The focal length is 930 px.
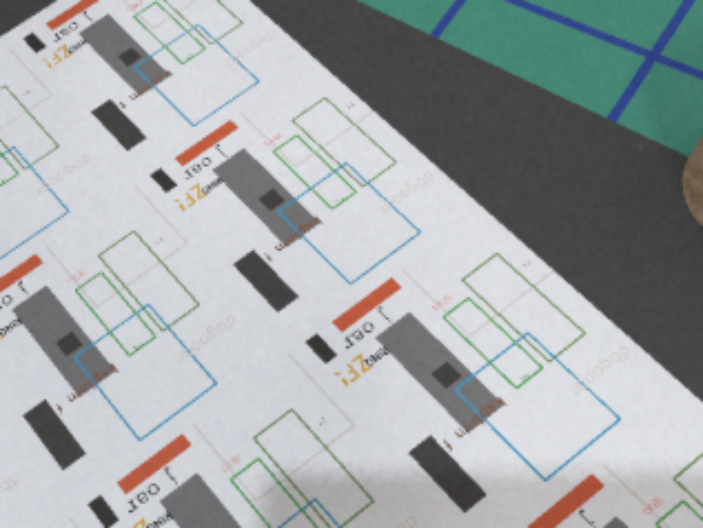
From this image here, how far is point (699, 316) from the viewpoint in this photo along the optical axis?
19.2 centimetres

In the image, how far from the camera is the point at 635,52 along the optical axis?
0.226 metres

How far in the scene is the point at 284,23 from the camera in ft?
0.743

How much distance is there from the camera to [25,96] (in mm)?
213

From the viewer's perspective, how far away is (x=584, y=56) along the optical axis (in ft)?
0.737

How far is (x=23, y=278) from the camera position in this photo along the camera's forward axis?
0.189 meters

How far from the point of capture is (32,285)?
0.188 metres

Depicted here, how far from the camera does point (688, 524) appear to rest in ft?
0.559

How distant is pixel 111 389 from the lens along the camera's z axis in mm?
177
